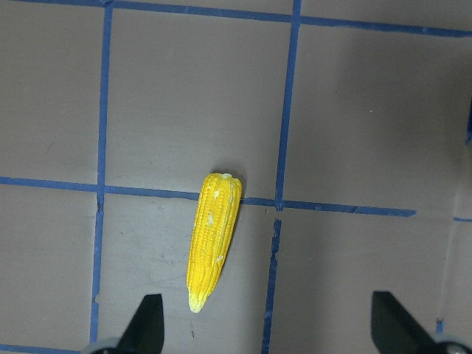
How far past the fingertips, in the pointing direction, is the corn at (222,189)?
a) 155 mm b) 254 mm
b
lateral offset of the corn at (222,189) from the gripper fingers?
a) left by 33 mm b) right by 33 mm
a
